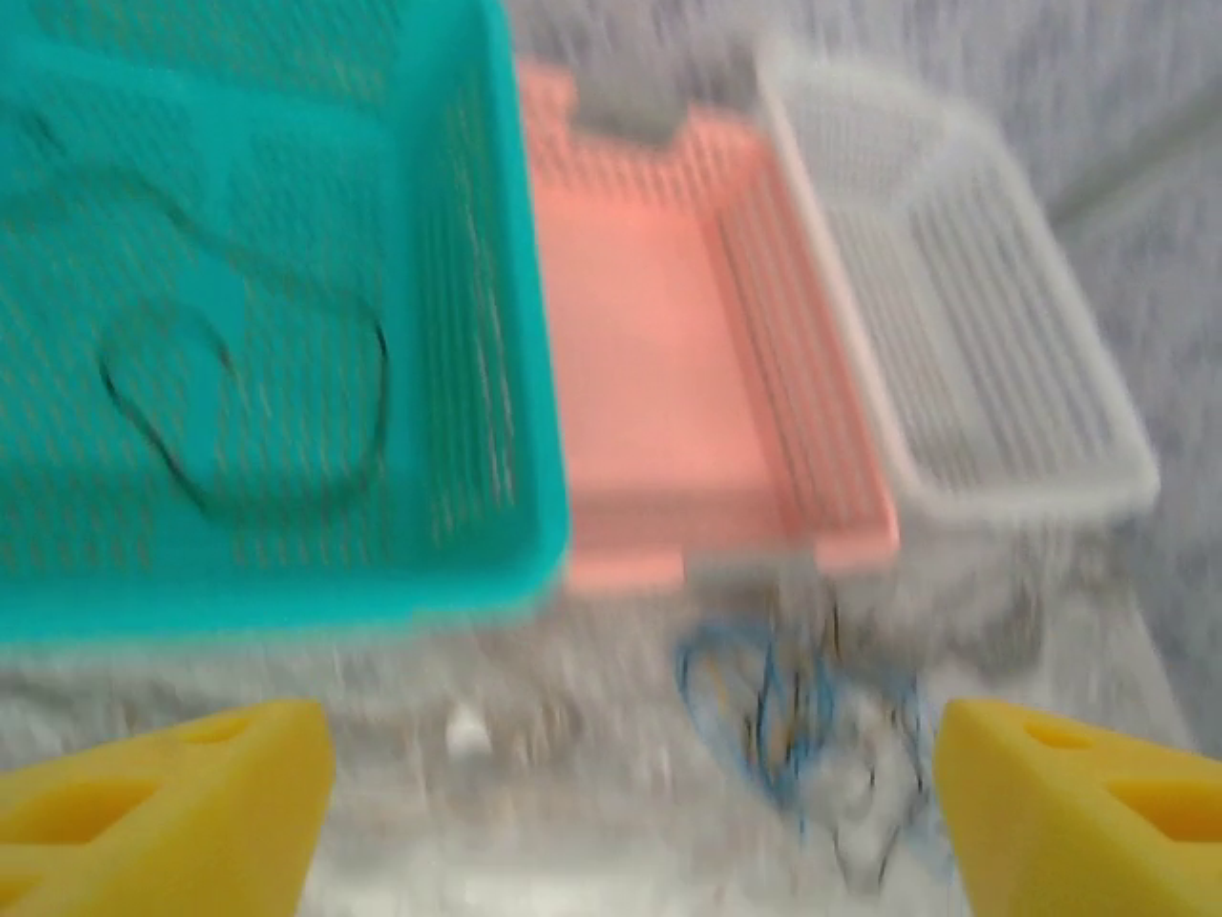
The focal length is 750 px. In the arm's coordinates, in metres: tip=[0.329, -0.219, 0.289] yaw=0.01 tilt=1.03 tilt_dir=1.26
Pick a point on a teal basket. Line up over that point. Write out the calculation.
Teal basket: at (287, 593)
Going straight down, the gripper lands at: (330, 829)
Error right in the image ≈ -0.038 m
Error up in the image ≈ 0.061 m
Image right, in the arm's axes = (cos(yaw), sin(yaw)) = (cos(0.01), sin(0.01)) = (1.000, 0.010)
Image up, in the arm's axes = (-sin(yaw), cos(yaw)) = (-0.010, 1.000)
Move = error right · image right + error up · image up = -0.038 · (1.000, 0.010) + 0.061 · (-0.010, 1.000) = (-0.039, 0.061) m
Goal = tip + move = (0.329, -0.219) + (-0.039, 0.061) = (0.290, -0.158) m
Length of the move = √((-0.039)² + 0.061²) = 0.072 m
Lined up to begin with (within 0.02 m)? 0.072 ≥ 0.02, so no
